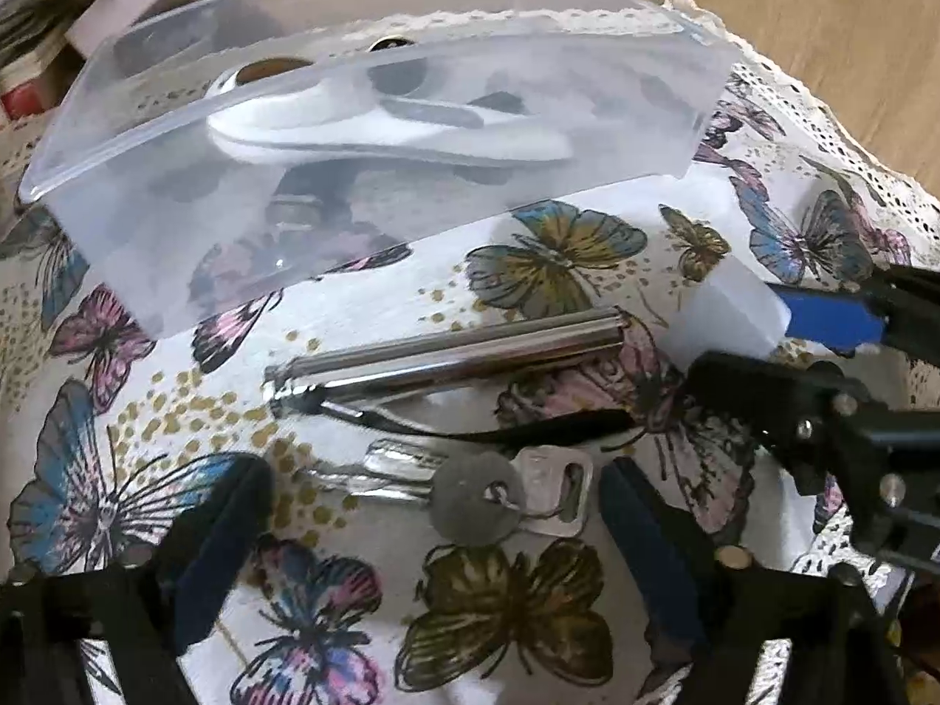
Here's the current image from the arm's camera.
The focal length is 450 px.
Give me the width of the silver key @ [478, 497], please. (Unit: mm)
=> 24 millimeters
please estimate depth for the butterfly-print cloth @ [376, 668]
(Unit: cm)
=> 8.6 centimeters
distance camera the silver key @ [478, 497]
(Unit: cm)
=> 11.0 centimeters
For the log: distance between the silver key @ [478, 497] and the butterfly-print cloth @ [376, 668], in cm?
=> 5.1 centimeters
